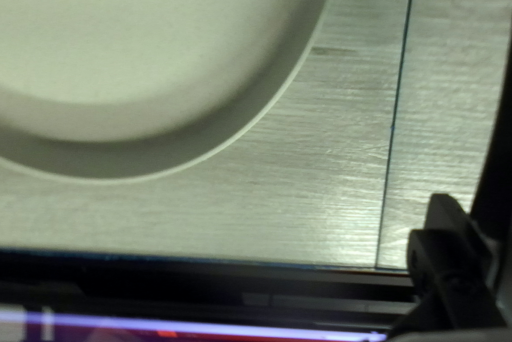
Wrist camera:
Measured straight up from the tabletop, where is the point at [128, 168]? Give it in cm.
1.9 centimeters.
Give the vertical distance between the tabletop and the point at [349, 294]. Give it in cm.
0.0 centimeters.
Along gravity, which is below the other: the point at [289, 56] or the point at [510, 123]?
The point at [289, 56].
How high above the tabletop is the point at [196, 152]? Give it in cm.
2.1 centimeters.
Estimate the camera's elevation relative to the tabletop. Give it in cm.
25.7 centimeters.
